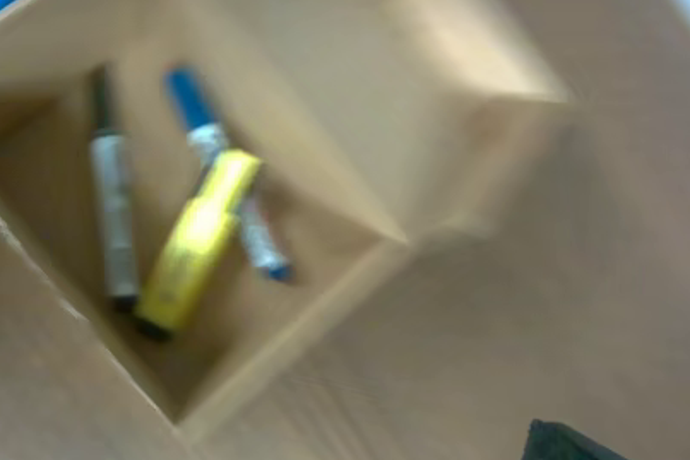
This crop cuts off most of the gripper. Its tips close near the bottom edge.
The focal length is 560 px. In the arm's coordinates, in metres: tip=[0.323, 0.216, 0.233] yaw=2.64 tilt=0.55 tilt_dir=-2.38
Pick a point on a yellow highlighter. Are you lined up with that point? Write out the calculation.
Yellow highlighter: pixel (206, 226)
Where the gripper would land: (192, 340)
Offset right in the image: about 0.005 m
Offset up in the image: about 0.066 m
Image right, in the arm's axes = (cos(yaw), sin(yaw)) = (cos(2.64), sin(2.64)) = (-0.877, 0.481)
Image up, in the arm's axes = (-sin(yaw), cos(yaw)) = (-0.481, -0.877)
Move = offset right * image right + offset up * image up = 0.005 * (-0.877, 0.481) + 0.066 * (-0.481, -0.877) = (-0.036, -0.055) m
New position = tip + move = (0.323, 0.216) + (-0.036, -0.055) = (0.287, 0.161) m
Distance to move = sqrt((-0.036)^2 + (-0.055)^2) = 0.066 m
Lined up (within 0.02 m)? 0.066 >= 0.02, so no
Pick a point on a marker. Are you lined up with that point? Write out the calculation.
Marker: pixel (107, 146)
Where the gripper would land: (192, 340)
Offset right in the image: about -0.053 m
Offset up in the image: about 0.115 m
Image right, in the arm's axes = (cos(yaw), sin(yaw)) = (cos(2.64), sin(2.64)) = (-0.877, 0.481)
Image up, in the arm's axes = (-sin(yaw), cos(yaw)) = (-0.481, -0.877)
Move = offset right * image right + offset up * image up = -0.053 * (-0.877, 0.481) + 0.115 * (-0.481, -0.877) = (-0.009, -0.126) m
New position = tip + move = (0.323, 0.216) + (-0.009, -0.126) = (0.314, 0.090) m
Distance to move = sqrt((-0.009)^2 + (-0.126)^2) = 0.126 m
Lined up (within 0.02 m)? 0.126 >= 0.02, so no
